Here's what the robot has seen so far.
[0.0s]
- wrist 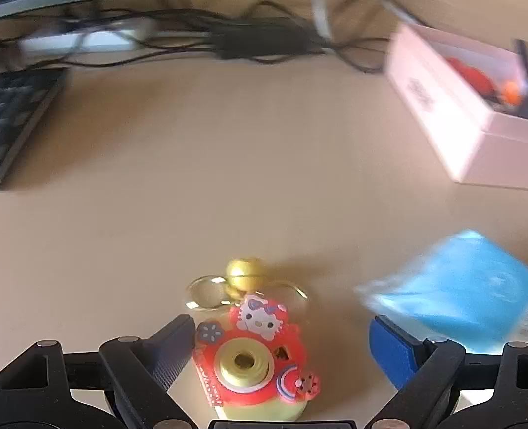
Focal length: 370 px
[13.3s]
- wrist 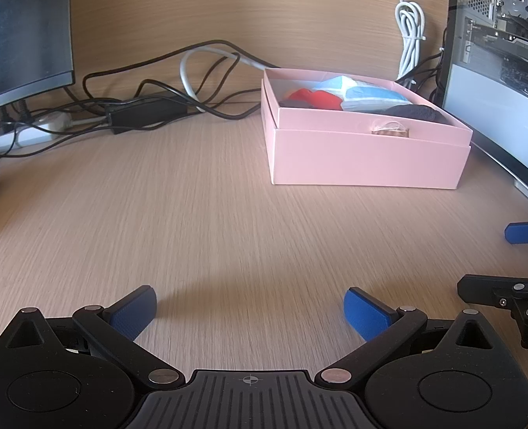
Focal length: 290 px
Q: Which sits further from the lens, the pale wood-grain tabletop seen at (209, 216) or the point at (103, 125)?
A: the point at (103, 125)
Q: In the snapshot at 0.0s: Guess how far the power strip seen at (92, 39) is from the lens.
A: approximately 39.4 cm
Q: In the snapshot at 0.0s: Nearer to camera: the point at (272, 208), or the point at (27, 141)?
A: the point at (272, 208)
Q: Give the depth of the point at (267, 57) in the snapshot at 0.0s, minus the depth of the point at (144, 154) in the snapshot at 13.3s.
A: 9.7 cm
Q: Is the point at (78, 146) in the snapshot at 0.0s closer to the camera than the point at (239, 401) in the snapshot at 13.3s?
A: no
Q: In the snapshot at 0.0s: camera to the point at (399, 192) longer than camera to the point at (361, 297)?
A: yes
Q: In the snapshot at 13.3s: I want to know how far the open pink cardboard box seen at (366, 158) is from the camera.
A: approximately 24.0 cm
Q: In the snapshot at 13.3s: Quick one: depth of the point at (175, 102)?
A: approximately 37.1 cm
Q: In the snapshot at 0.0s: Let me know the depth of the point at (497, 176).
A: approximately 26.2 cm
